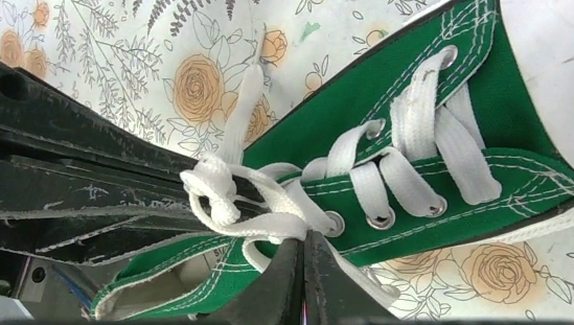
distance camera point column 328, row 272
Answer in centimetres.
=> Roughly 10.3 cm from the viewpoint.
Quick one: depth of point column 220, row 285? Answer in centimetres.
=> Its depth is about 17.9 cm.
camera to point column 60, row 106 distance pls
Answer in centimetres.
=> Roughly 13.6 cm from the viewpoint.
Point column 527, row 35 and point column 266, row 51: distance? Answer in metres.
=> I get 0.136 m.
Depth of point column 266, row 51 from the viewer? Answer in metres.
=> It's about 0.242 m away.
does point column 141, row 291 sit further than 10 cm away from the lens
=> Yes.
